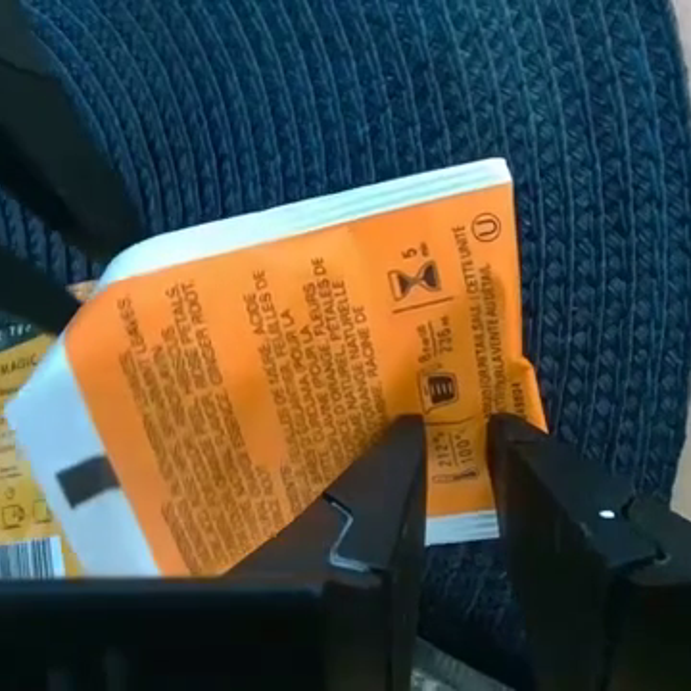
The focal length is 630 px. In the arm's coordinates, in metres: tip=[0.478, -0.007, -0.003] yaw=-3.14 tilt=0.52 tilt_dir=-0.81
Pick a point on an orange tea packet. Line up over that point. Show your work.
Orange tea packet: pixel (319, 402)
Where the gripper would land: (471, 445)
Error right in the picture ≈ -0.020 m
Error up in the picture ≈ 0.009 m
Picture right, in the arm's axes = (cos(yaw), sin(yaw)) = (cos(-3.14), sin(-3.14)) = (-1.000, -0.002)
Picture up, in the arm's axes = (-sin(yaw), cos(yaw)) = (0.002, -1.000)
Move = error right × picture right + error up × picture up = -0.020 × (-1.000, -0.002) + 0.009 × (0.002, -1.000) = (0.020, -0.009) m
Target = tip + move = (0.478, -0.007) + (0.020, -0.009) = (0.498, -0.016) m
Distance to move = √(0.020² + (-0.009)²) = 0.022 m
Already lined up (within 0.02 m)? 0.022 ≥ 0.02, so no
